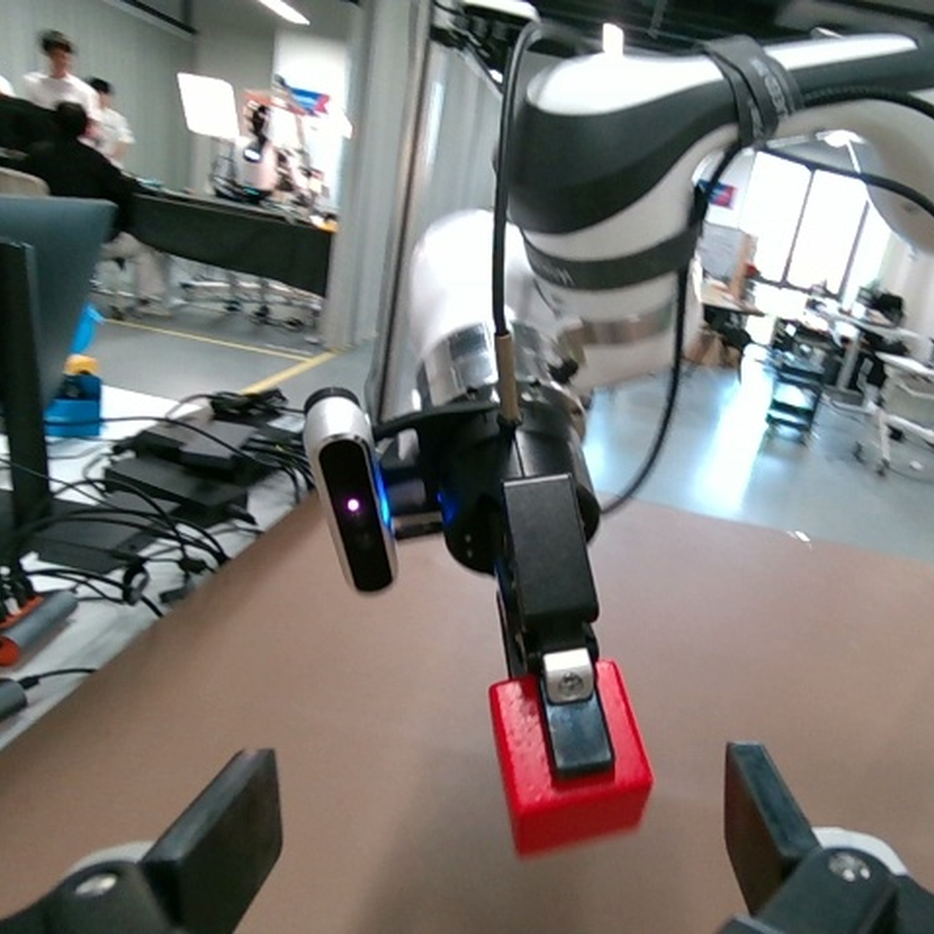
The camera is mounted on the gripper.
The lateral offset of the red block at x=576, y=814 from the gripper fingertips is 20 millimetres to the right.
The fingertips would come level with the red block at x=576, y=814 after a forward move of 132 millimetres.
In this camera frame, the fingers aim at the red block at x=576, y=814 once they move down.
